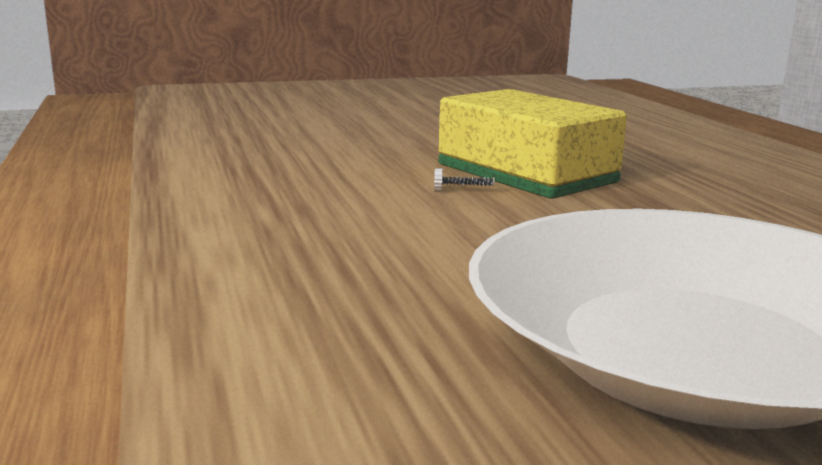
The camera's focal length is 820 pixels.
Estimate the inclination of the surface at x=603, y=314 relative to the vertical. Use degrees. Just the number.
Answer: 90
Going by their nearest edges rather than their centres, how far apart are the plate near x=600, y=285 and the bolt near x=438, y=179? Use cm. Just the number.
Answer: 10.7
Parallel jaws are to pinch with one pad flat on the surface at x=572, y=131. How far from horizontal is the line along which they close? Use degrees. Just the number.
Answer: 0
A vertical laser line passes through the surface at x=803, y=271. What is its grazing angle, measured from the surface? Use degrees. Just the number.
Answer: 52
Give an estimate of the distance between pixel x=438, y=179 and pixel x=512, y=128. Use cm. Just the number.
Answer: 4.8
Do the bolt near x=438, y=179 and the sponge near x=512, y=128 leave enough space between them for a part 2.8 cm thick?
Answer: No
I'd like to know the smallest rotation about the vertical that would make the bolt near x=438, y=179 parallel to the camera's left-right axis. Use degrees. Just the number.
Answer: 3
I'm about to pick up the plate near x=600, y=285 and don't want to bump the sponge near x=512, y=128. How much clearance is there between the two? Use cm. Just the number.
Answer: 9.3
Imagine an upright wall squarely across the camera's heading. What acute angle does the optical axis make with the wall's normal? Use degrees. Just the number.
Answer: 19
